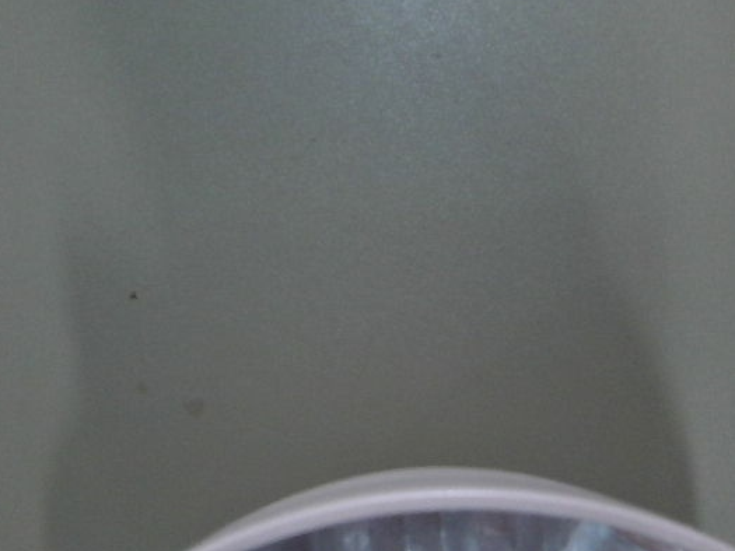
The distance between the lens and the spot at (475, 34) is 7.9 in.
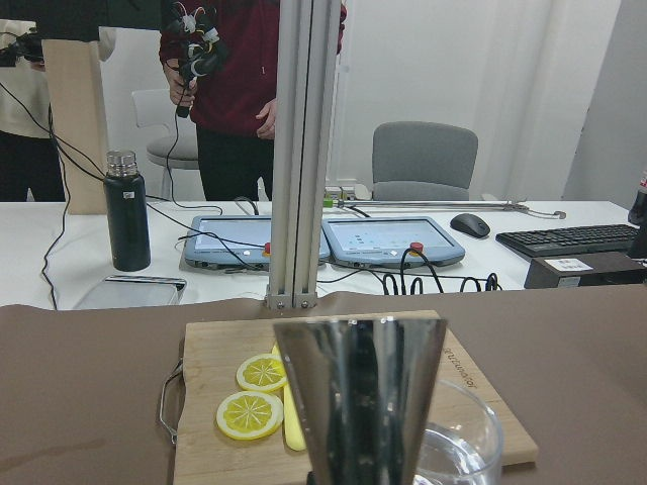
The distance between the lens and the spot at (571, 34) is 84.0 in.
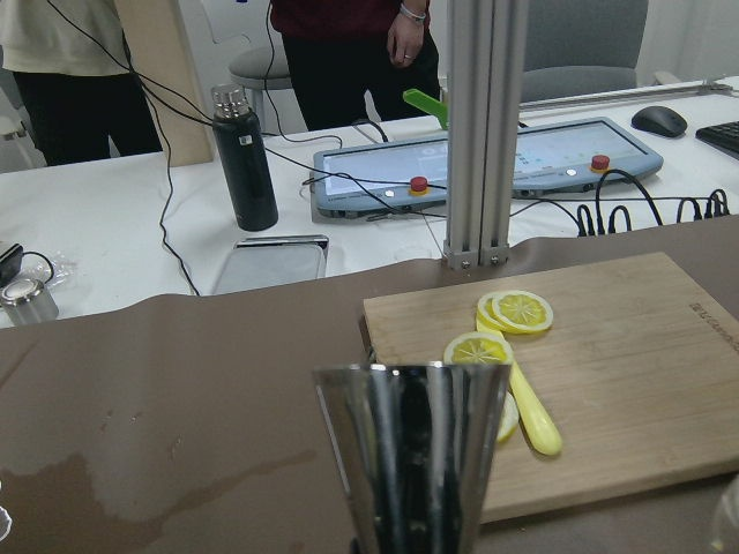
The distance between the lens and the spot at (666, 112) is 42.9 in.
